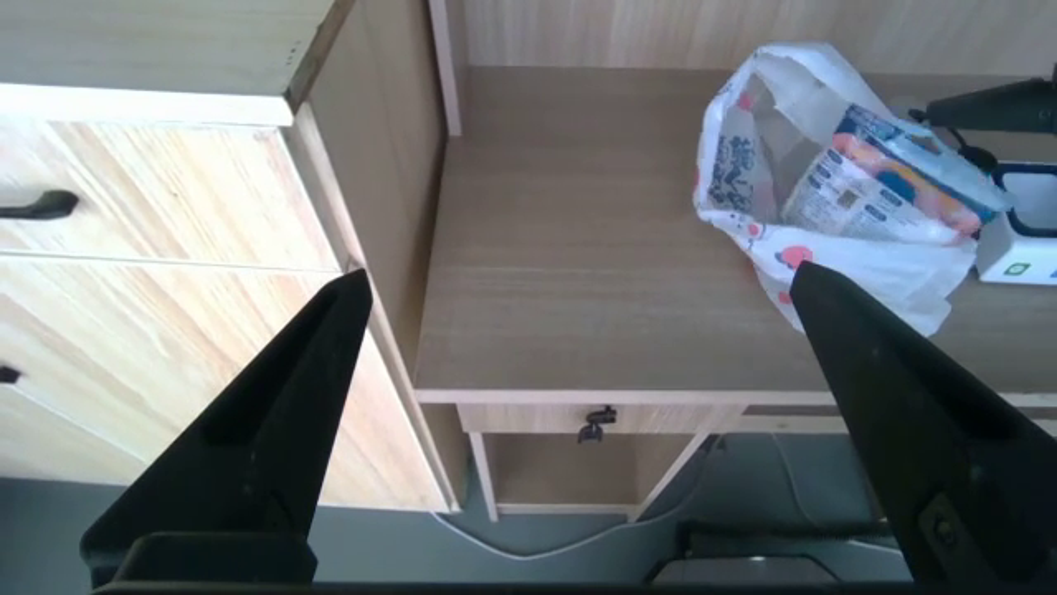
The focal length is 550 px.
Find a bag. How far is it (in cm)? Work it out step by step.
Pixel: (834, 189)
Edges: (712, 102), (945, 297)
Apparent span = √((945 - 712)² + (297 - 102)²) = 304 px
Physical span ≈ 27.4 cm
Distance from the camera = focal length × physical span / apparent span = 550 × 27.4 / 304 = 49.6 cm
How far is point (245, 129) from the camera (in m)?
0.30
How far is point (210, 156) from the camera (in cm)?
31.4
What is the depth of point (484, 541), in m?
1.08
